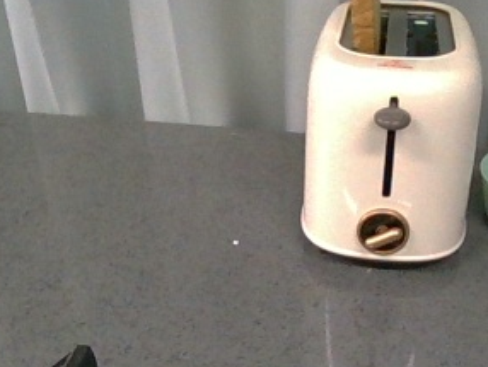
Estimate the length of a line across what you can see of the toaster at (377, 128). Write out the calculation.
Actual span: about 12.0 cm
Endpoints: (308, 122), (475, 138)
Span in pixels = sqrt((475 - 308)^2 + (138 - 122)^2) = 168 px
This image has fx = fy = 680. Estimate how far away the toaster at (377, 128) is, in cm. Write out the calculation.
Distance from the camera = focal length * actual span / span in pixels = 680 * 12.0 / 168 = 48.6 cm
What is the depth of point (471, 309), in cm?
50.6
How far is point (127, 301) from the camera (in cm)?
51.2
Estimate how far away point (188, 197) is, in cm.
65.3
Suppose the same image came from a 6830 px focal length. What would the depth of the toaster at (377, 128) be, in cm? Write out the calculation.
Distance from the camera = focal length * actual span / span in pixels = 6830 * 12.0 / 168 = 487.9 cm
